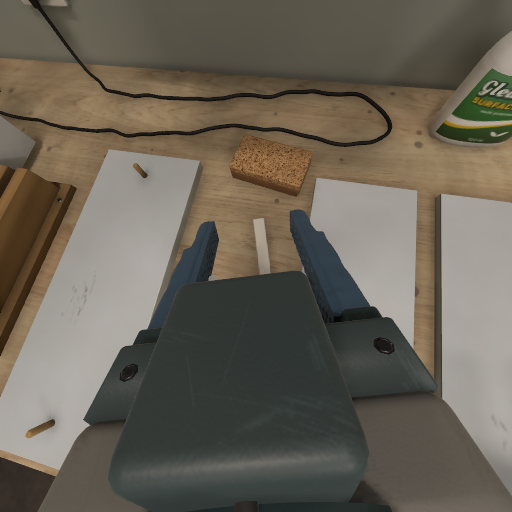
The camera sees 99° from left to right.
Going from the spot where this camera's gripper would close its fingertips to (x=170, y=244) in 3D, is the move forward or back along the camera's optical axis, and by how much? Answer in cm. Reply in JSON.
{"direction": "forward", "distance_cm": 13.9}

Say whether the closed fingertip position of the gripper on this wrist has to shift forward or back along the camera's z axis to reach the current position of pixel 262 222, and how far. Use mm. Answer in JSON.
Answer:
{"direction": "forward", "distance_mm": 139}

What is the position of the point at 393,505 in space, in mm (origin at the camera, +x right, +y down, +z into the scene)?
(21, 39, 34)

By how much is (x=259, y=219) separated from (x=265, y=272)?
0.077 metres

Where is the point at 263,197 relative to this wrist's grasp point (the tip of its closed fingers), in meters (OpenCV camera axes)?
(0.014, -0.067, 0.167)

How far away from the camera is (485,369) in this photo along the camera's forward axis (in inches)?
9.53

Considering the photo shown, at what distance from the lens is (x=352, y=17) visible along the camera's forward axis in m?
0.303

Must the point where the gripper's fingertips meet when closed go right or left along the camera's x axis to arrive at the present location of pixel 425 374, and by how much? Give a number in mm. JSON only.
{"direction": "right", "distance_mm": 40}

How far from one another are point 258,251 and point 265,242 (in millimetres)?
16

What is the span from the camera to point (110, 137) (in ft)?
1.277

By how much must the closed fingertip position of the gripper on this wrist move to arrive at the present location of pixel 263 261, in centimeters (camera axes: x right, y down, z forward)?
(1.2, 3.1, 12.4)

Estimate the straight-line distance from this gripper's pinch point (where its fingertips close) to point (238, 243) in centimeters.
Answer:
15.3

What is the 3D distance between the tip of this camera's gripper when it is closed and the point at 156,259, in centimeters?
19.3

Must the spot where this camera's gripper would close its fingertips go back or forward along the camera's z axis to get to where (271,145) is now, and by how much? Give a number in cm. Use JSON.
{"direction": "forward", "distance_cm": 15.6}

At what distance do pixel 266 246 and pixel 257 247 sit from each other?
1.2 cm

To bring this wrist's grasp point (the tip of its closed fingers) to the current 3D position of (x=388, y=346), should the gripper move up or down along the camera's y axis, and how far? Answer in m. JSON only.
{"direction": "down", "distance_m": 0.046}

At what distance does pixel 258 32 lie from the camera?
0.341m

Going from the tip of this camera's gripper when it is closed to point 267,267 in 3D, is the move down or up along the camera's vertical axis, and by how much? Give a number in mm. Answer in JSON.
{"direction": "down", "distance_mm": 39}

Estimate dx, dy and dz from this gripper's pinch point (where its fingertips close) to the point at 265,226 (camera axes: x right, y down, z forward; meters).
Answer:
(0.016, -0.020, 0.154)

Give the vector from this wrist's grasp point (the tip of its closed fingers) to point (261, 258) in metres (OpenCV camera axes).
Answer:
(0.010, 0.027, 0.125)
